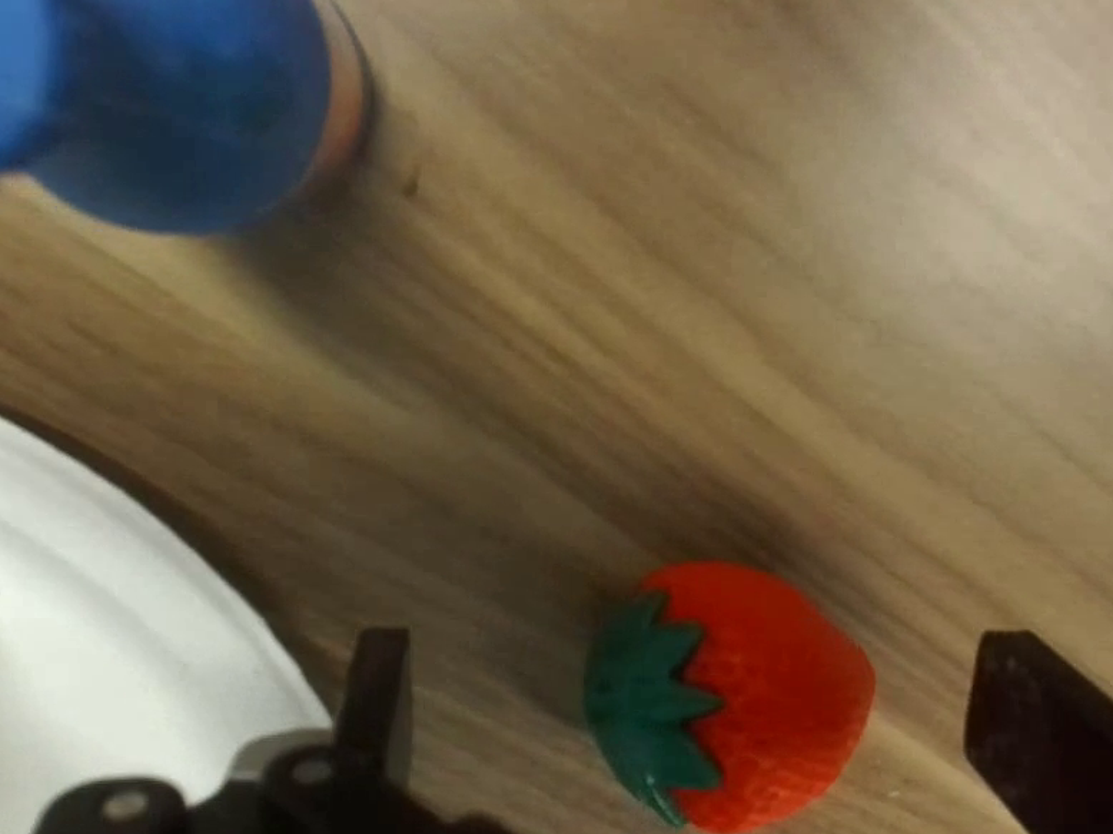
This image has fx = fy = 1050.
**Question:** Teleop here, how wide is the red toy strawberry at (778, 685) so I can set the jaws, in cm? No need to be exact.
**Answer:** 4 cm

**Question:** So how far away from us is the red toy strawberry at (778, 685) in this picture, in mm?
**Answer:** 159 mm

